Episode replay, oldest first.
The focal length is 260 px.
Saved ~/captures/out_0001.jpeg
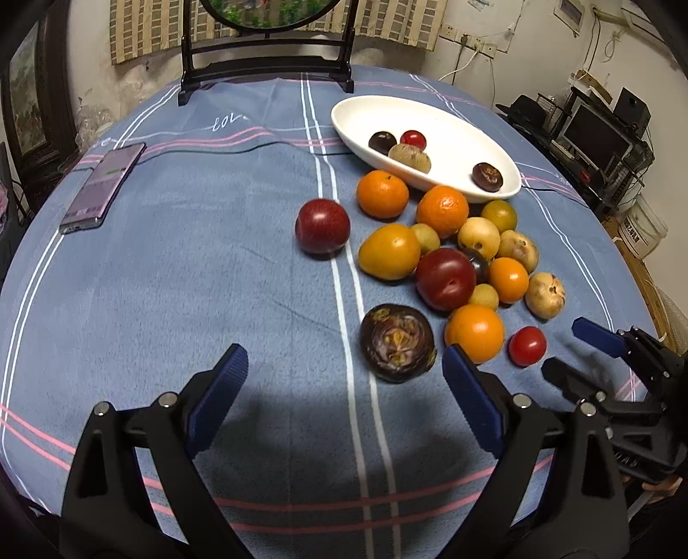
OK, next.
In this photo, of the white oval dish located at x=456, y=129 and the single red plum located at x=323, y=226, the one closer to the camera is the single red plum.
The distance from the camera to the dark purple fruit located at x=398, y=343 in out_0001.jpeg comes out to 13 centimetres.
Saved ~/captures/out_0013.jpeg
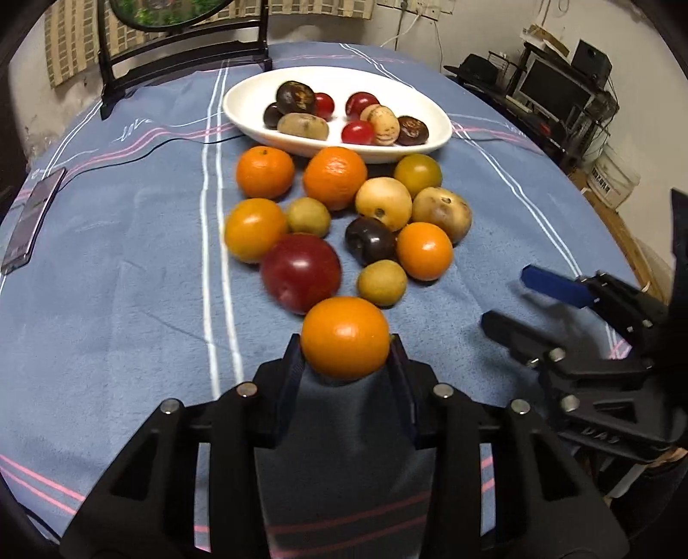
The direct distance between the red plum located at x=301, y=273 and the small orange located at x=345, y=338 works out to 4 centimetres.
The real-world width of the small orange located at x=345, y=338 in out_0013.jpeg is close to 4 centimetres.
